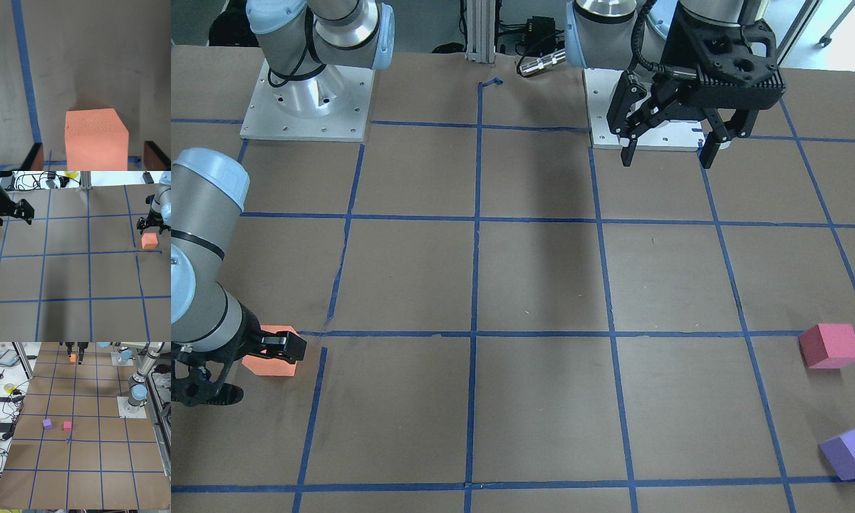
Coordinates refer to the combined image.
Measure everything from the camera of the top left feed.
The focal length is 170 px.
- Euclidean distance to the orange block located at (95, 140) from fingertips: 1.3 centimeters.
